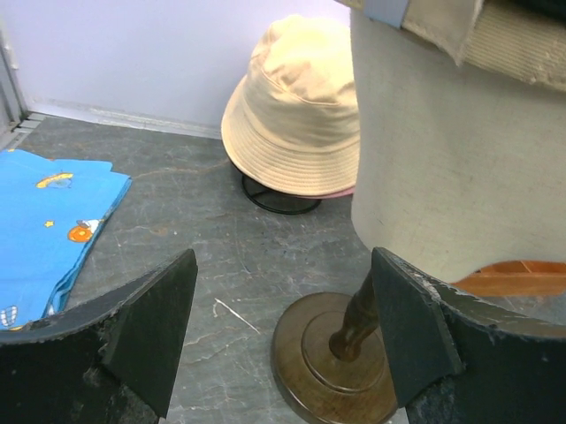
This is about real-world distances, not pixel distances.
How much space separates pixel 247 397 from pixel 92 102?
60.2cm

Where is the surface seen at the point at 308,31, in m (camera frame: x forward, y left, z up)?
(0.420, -0.024, 0.221)

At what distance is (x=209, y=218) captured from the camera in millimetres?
516

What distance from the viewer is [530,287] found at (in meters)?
0.507

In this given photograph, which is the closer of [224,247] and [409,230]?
[409,230]

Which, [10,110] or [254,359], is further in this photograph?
[10,110]

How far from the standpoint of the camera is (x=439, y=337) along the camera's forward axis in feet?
0.274

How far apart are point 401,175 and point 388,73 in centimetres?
5.6

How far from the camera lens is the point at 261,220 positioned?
535 mm

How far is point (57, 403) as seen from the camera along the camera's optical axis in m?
0.061

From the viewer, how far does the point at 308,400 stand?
33.0 centimetres

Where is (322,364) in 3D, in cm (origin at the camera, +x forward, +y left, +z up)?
(35.3, -3.5, -15.7)

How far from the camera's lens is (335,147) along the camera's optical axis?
0.476 m

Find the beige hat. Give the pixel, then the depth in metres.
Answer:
(292, 115), 0.426 metres

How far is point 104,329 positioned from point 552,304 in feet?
2.089

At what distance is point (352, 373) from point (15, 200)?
1.553ft

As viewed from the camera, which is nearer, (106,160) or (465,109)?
(465,109)

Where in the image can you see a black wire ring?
(274,203)

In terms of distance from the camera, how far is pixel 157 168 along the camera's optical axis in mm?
580
